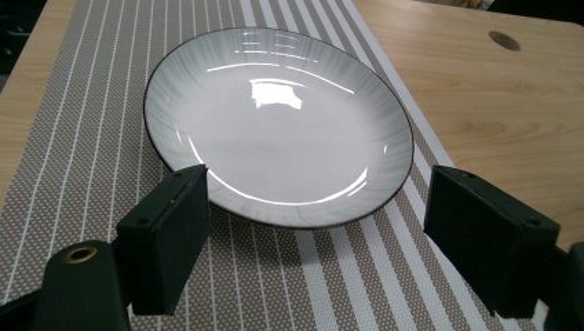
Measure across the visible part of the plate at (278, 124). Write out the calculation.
Real size ≈ 17.0 cm
Opposite edges: (145, 94), (411, 161)
Apparent size = √((411 − 145)² + (161 − 94)²) = 274 px
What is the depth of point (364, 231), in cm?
19.3
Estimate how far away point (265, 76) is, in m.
0.253
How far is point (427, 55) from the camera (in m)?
0.350
